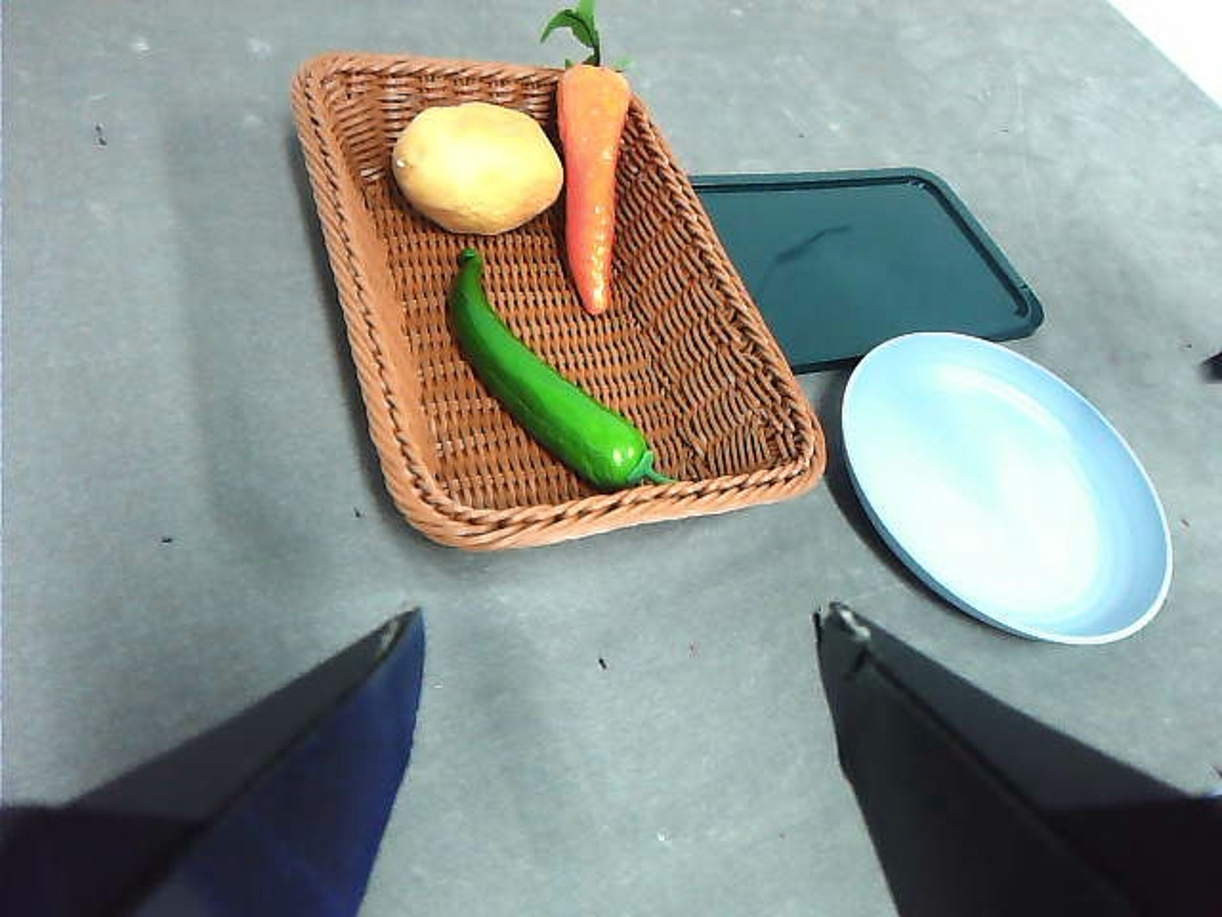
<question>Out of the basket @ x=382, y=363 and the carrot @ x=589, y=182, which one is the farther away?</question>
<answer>the carrot</answer>
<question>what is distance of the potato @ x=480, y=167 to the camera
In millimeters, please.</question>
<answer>about 422 millimeters</answer>
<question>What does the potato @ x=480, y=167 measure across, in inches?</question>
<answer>about 3.3 inches</answer>
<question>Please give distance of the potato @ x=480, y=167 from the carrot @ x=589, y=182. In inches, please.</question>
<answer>about 2.5 inches</answer>
